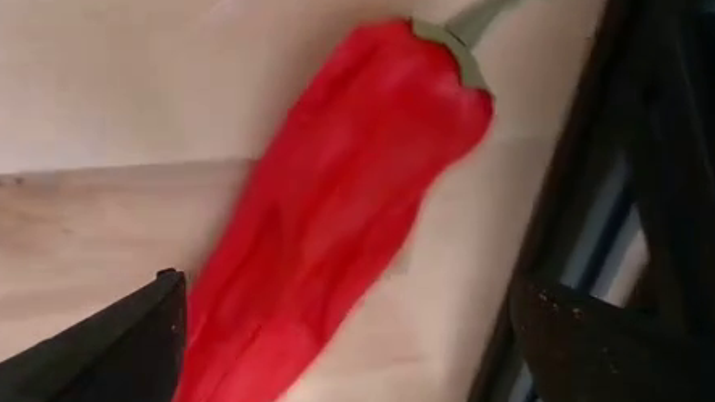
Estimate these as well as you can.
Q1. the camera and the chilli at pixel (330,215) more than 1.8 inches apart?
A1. Yes

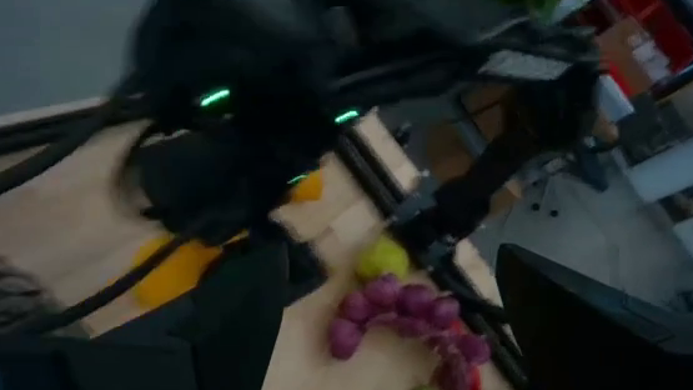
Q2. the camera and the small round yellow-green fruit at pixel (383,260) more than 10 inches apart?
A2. Yes

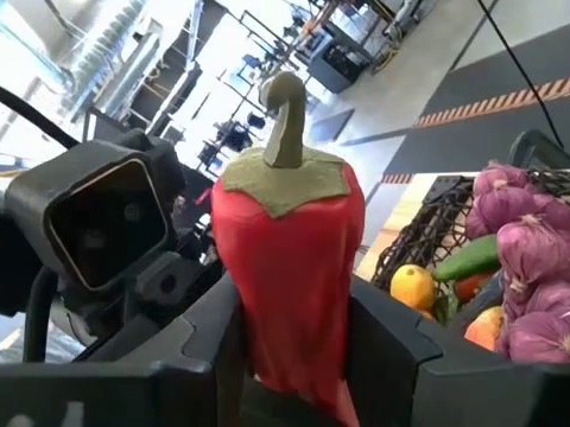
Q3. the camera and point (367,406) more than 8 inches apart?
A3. No

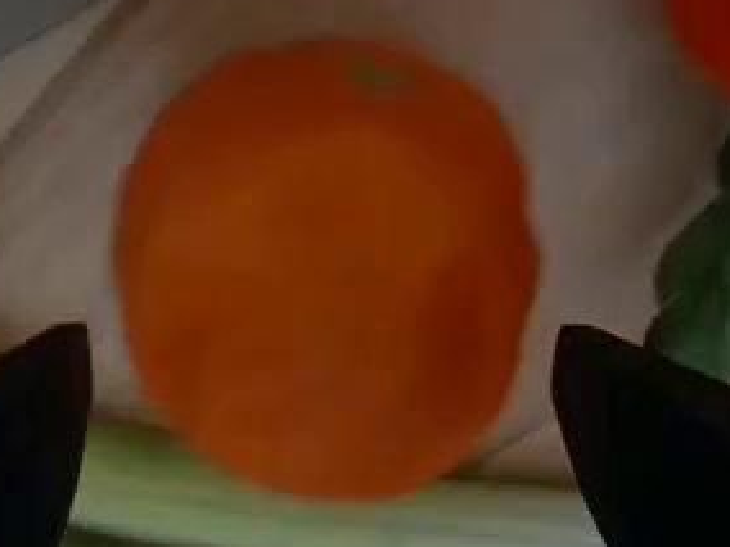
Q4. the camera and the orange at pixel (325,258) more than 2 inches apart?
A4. Yes

